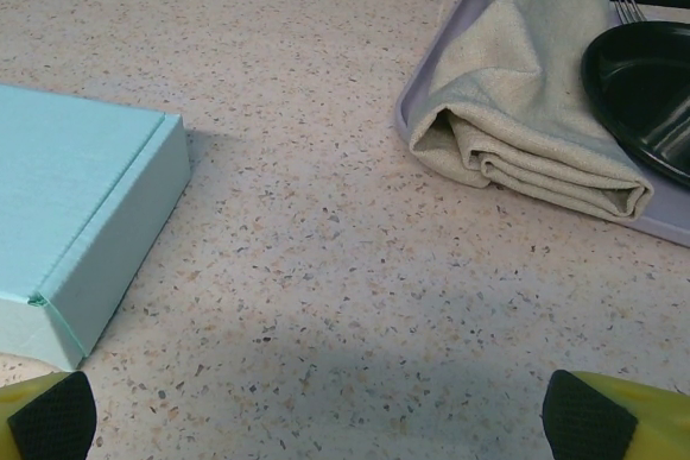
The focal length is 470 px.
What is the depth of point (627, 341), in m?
0.189
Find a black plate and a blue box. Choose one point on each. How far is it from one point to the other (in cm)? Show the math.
Black plate: at (643, 88), depth ~ 26.6 cm
Blue box: at (37, 231), depth ~ 16.2 cm
Difference across the image ~ 29.9 cm
Depth difference = 26.6 - 16.2 = 10.4 cm
Distance = sqrt(difference across the image**2 + depth difference**2) = sqrt(29.9**2 + 10.4**2) = 31.7 cm
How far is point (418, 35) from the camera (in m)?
0.340
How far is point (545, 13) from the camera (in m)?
0.279
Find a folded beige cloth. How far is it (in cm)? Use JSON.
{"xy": [524, 88], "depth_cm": 23.2}
